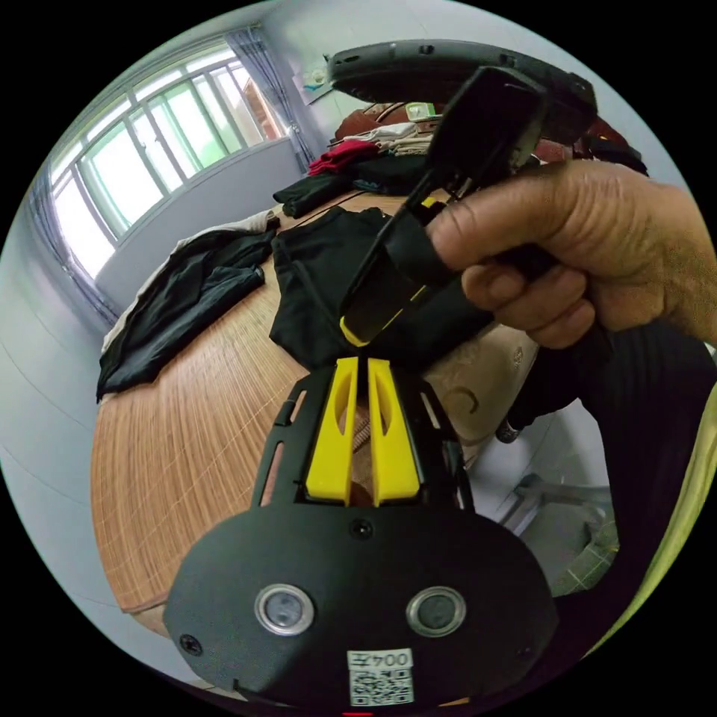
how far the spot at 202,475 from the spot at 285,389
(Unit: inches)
~6.6 inches.
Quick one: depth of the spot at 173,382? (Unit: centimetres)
~34.9 centimetres.
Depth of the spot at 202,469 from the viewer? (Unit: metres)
~0.215 metres.
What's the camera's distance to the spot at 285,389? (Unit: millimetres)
~248 millimetres.
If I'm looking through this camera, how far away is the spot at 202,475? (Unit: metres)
~0.209 metres.
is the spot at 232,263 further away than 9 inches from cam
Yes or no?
Yes.
